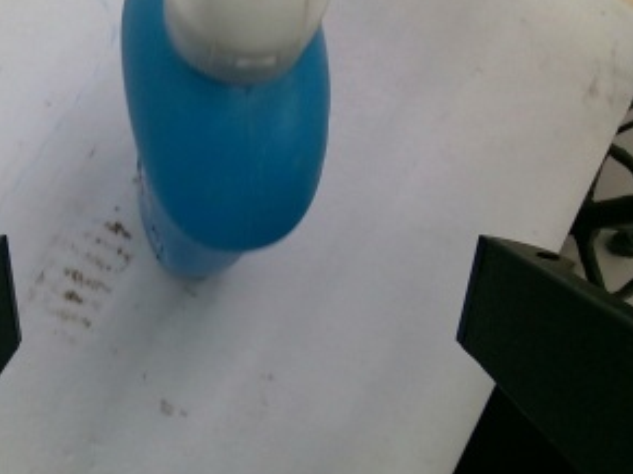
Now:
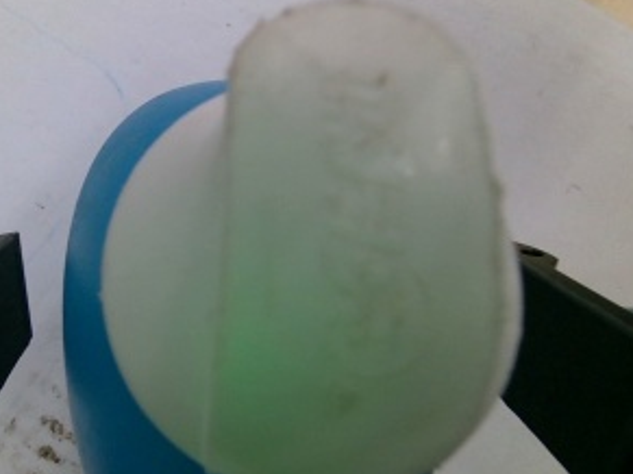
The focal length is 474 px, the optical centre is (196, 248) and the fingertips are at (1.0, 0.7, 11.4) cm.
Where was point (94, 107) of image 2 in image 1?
[84, 18]
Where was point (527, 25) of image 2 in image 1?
out of view
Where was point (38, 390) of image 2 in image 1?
[59, 249]
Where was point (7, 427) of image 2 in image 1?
[37, 279]
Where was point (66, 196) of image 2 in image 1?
[68, 93]
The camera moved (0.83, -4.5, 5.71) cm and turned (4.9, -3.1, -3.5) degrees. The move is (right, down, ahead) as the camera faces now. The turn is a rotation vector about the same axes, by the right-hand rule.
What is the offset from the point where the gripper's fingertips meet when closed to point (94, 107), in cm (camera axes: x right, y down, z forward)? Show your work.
Match in image 1: (84, 18)
Lens distortion: small
Corrected for the turn = (84, 18) rotated by (-4.9, 3.1, 3.5) degrees = (127, 63)
Shift in y = 63 - 107 = -44 px
Pixels from centre = 63 - 248 = -185 px
Depth = (focal length * move down - pixels from centre * move ahead) / shift = (474 * (-4.5) - (-185) * 5.71) / (-44) = (-2133 - (-1056.35)) / (-44) = -1076.65 / (-44) = 24.5 cm
Right of the camera = (x - centre x) * depth / focal length = (94 - 196) * 24.5 / 474 = -5.3 cm
Down from the camera = (y - centre y) * depth / focal length = (107 - 248) * 24.5 / 474 = -7.3 cm
Offset = (right, down, depth) - fingertips = (-5.3, -7.3, 24.5) - (1.0, 0.7, 11.4) = (-6.3, -8.0, 13.1) cm
If I closed now, would that point be between the fingertips? no
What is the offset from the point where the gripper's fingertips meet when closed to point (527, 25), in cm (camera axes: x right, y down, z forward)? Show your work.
Match in image 1: out of view, so can't triangulate
Depth by eye ~ 25.5 cm
Right of the camera ~ 18.0 cm
Down from the camera ~ -12.2 cm
Offset = (right, down, depth) - fingertips = (18.0, -12.2, 25.5) - (1.0, 0.7, 11.4) = (17.0, -12.9, 14.1) cm
If I closed now, would that point be between the fingertips? no
